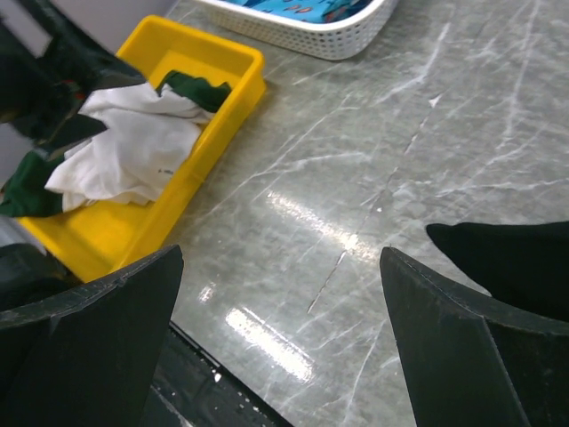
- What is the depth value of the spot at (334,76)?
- 49.7 centimeters
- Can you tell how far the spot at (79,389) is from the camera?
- 8.0 centimeters
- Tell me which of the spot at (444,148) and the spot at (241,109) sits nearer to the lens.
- The spot at (444,148)
